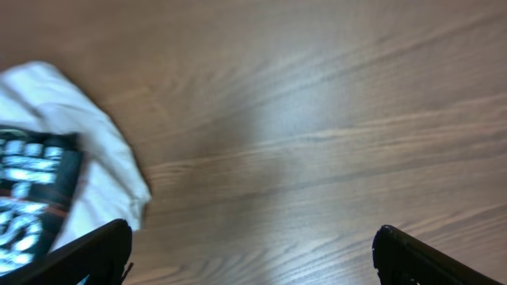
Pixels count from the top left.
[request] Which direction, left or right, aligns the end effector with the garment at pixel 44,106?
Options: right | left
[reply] left
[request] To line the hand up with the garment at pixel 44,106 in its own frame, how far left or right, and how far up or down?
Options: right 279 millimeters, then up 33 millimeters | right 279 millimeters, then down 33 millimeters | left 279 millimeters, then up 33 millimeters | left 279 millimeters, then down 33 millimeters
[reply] left 279 millimeters, then down 33 millimeters
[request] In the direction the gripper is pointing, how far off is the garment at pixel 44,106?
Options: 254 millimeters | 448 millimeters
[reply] 254 millimeters
